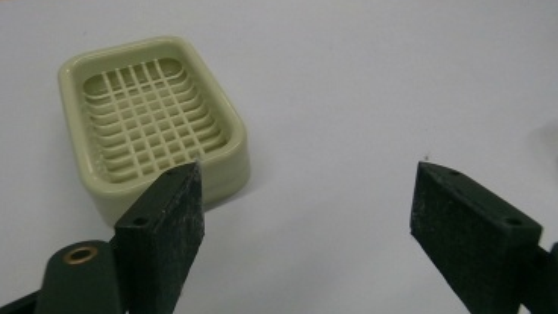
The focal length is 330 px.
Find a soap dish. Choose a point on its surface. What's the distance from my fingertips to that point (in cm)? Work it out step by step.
Where the fingertips would meet: pixel (301, 187), depth ≈ 11.4 cm
Soap dish: pixel (153, 119), depth ≈ 19.9 cm
Forward = object depth − fingertip depth = 19.9 − 11.4 = 8.5 cm
Right of the fingertips ≈ -8.2 cm
Down from the fingertips ≈ -3.6 cm
Distance = √(forward² + right² + down²) = √(8.5² + (-8.2)² + (-3.6)²) = 12.3 cm
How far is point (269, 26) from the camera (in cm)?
30.4
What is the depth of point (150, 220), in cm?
7.0
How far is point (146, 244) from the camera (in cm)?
6.8
